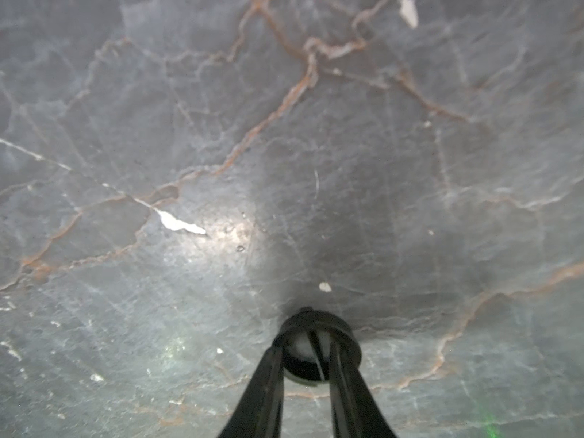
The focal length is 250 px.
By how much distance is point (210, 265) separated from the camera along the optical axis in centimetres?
9.2

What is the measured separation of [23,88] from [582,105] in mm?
148

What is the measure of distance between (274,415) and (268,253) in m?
0.048

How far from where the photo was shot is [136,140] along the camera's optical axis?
0.075 meters

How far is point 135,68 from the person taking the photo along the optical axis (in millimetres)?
66

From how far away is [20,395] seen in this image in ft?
0.469

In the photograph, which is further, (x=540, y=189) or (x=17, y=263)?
(x=17, y=263)

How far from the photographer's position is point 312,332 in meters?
0.096

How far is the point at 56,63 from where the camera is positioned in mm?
68

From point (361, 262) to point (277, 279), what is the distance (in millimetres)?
31

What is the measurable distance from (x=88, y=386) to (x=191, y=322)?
0.081 m

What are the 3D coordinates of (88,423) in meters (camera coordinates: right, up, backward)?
(-0.118, -0.112, -0.150)

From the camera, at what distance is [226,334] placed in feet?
0.349

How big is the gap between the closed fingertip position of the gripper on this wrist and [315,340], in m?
0.007

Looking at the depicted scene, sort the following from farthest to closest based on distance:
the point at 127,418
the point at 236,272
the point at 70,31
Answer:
the point at 127,418, the point at 236,272, the point at 70,31

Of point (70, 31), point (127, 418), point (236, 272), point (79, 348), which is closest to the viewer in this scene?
point (70, 31)

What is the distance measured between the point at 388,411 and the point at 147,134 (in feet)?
0.493

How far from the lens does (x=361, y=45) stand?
5.8cm

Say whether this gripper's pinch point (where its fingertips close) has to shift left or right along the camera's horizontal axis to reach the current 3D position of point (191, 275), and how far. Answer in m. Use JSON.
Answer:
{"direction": "left", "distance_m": 0.044}

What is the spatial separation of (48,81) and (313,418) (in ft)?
0.533

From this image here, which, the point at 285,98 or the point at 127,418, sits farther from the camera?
the point at 127,418

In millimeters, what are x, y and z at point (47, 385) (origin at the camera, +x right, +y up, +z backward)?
(-128, -82, -136)

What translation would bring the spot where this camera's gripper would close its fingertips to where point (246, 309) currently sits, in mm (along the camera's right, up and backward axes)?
(-24, 17, -4)

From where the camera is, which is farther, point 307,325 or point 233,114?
point 307,325

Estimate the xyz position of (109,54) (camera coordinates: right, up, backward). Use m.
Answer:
(-0.047, 0.040, -0.066)

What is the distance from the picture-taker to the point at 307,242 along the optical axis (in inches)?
3.28

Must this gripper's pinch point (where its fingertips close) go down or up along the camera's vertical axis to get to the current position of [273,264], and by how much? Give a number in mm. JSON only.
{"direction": "up", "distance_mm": 35}
